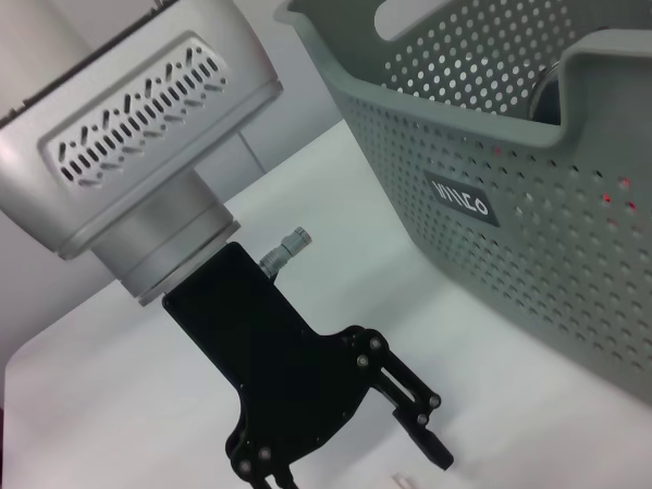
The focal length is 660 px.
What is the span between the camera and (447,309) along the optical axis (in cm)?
42.4

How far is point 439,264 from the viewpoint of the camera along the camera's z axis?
17.22 inches

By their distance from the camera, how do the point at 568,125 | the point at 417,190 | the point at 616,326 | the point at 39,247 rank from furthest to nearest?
the point at 39,247 > the point at 417,190 > the point at 616,326 > the point at 568,125

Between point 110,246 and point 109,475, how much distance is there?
10.70 inches

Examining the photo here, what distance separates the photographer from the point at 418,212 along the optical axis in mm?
405

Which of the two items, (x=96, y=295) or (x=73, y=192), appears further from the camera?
(x=96, y=295)

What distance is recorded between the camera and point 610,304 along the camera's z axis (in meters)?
0.265

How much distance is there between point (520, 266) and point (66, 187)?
203 millimetres

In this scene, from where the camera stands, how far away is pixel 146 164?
8.76 inches

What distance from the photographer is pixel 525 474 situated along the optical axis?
12.21 inches

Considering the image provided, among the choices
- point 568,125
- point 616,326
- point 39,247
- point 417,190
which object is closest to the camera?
point 568,125

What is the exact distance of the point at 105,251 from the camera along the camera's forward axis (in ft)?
0.835

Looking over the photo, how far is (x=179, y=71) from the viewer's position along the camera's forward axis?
0.220 metres

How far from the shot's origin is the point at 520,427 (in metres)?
0.331

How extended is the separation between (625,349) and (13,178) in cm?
24.2

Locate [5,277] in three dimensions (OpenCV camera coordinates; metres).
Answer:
(-0.330, 0.034, 0.688)

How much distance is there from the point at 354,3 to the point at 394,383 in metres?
0.265

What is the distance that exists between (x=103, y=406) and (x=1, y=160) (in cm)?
36.8

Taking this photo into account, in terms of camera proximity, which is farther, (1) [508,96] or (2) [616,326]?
(1) [508,96]

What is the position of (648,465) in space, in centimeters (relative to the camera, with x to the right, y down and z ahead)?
(13.8, 9.5, 28.5)

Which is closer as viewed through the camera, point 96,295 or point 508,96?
point 508,96

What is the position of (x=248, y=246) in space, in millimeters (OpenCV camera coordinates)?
(-74, 2, 627)

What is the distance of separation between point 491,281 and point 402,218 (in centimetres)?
11.6
